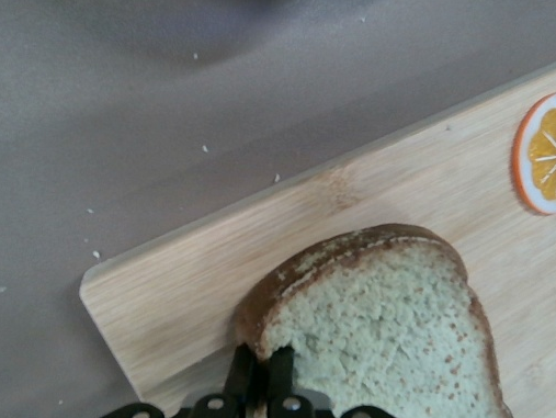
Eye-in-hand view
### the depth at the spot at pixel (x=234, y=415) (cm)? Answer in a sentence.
I'd say 11.4 cm.

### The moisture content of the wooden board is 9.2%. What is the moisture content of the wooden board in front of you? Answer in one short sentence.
The wooden board's moisture content is 9.2%.

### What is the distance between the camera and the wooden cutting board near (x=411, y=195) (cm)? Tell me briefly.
Roughly 18.0 cm from the viewpoint.

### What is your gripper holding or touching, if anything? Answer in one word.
Bread

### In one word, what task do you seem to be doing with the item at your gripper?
Grasping

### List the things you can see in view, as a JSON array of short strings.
["bread", "wooden cutting board", "orange slice", "crumbs", "grey surface", "black gripper"]

